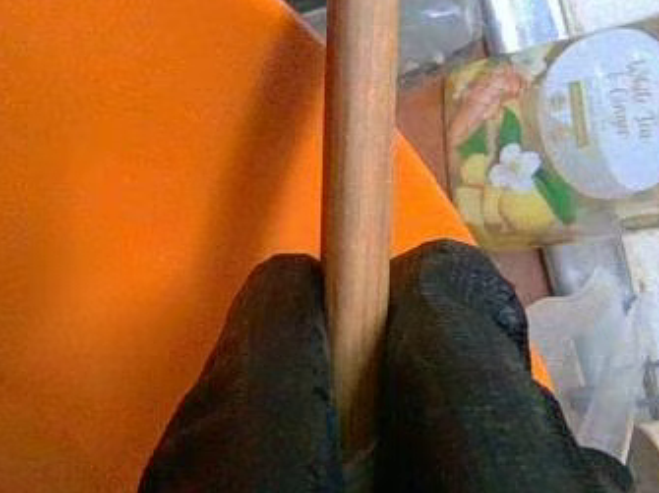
**Question:** The spot at (394, 466) and the spot at (56, 154): which of them is farther from the lens?
**Answer:** the spot at (56, 154)

**Question:** The slender round wooden stick seen at (362, 38) and the spot at (34, 378): which of them is farther from the lens?
**Answer:** the spot at (34, 378)

**Question:** The spot at (81, 248) and the spot at (612, 211): which of them is farther from the lens?
**Answer:** the spot at (612, 211)

**Question:** please estimate depth for the spot at (54, 26)
Roughly is fine.
**Answer:** 8 cm

**Question:** Tell me the distance between the slender round wooden stick seen at (362, 38) and the spot at (34, 378). Roughly is fine.
**Answer:** 7 cm

